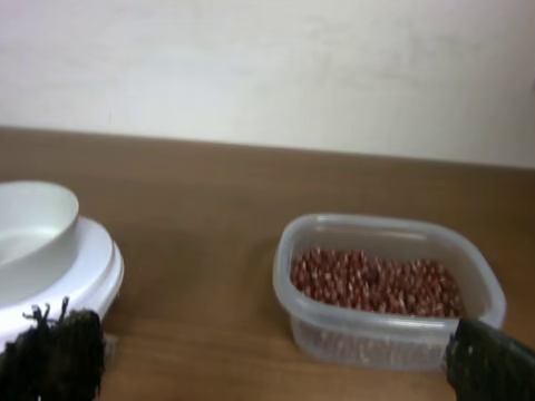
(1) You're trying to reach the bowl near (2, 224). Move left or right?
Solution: left
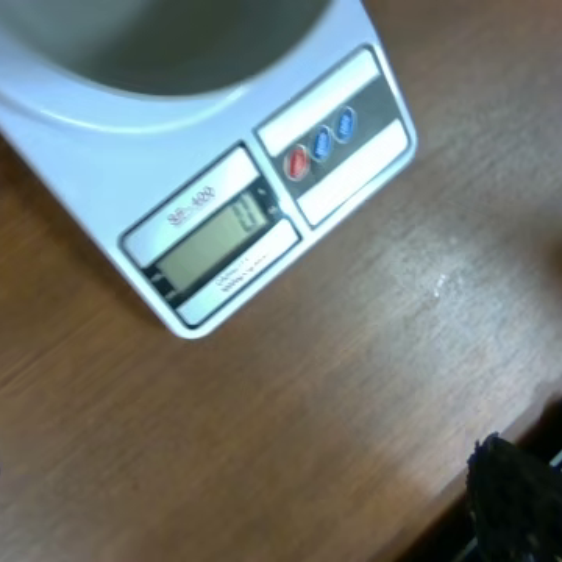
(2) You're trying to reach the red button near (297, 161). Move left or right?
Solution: right
